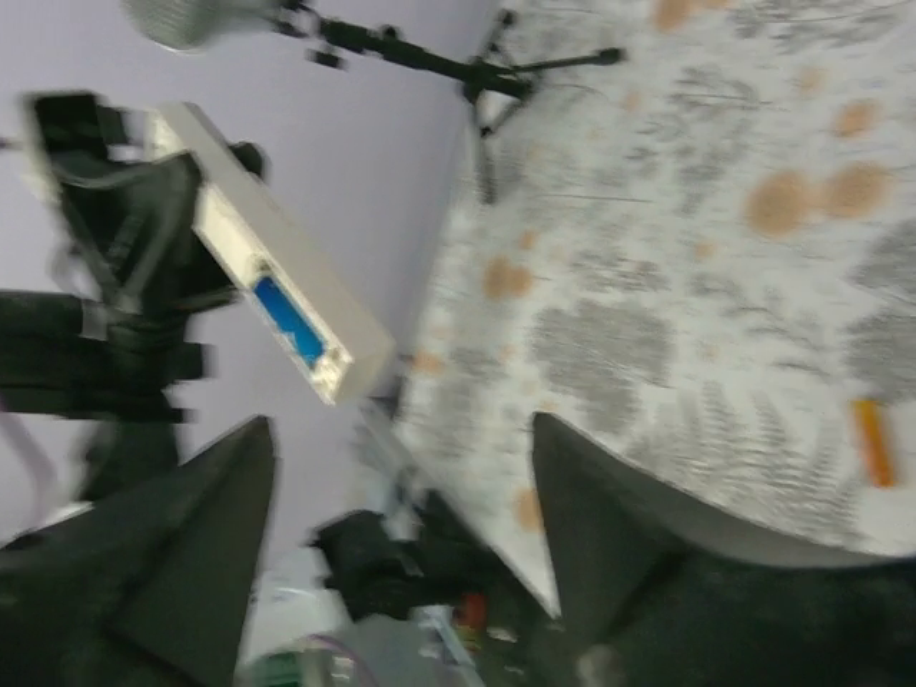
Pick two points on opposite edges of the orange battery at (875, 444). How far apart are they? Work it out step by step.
Real size ≈ 4.3 cm
Endpoints: (864, 399), (886, 486)
Size in pixels = √((886 - 864)² + (486 - 399)²) = 90 px
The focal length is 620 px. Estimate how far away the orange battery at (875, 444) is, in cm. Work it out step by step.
Distance = focal length × real size / size in pixels = 620 × 4.3 / 90 = 29.6 cm
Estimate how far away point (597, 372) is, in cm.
47.3
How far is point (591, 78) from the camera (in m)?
0.506
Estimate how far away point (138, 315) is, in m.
0.287
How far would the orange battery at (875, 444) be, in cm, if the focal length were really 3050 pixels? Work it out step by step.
Distance = focal length × real size / size in pixels = 3050 × 4.3 / 90 = 145.7 cm
